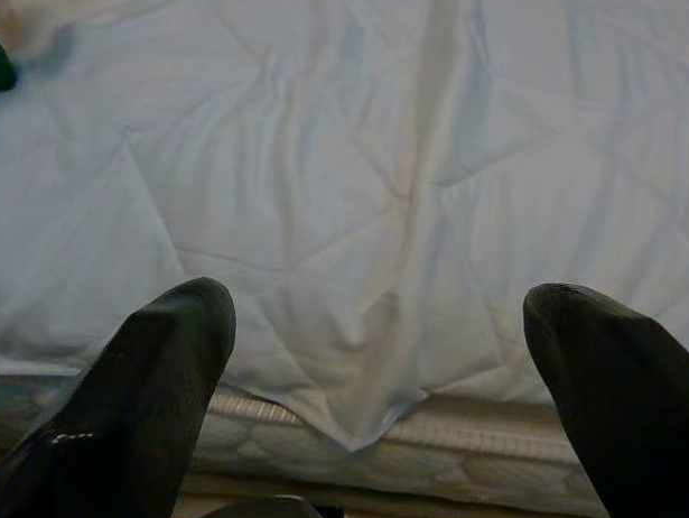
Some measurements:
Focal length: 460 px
Query: How far does the camera sit from point (441, 246)?
Result: From the viewpoint of this photo, point (441, 246) is 23.8cm away.
Query: Need to know the nearer one: point (145, 9) or point (240, 121).
Result: Between point (145, 9) and point (240, 121), the lens is nearest to point (240, 121).
Query: How far does point (145, 9) sit from point (340, 327)?
Result: Measured point to point, point (340, 327) and point (145, 9) are 26.3cm apart.
